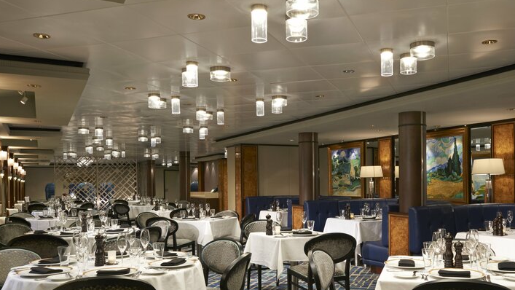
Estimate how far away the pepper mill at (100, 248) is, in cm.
339.0
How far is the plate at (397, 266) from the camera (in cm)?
312.0
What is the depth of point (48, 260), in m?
3.295
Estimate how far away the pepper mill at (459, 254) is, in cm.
319.0
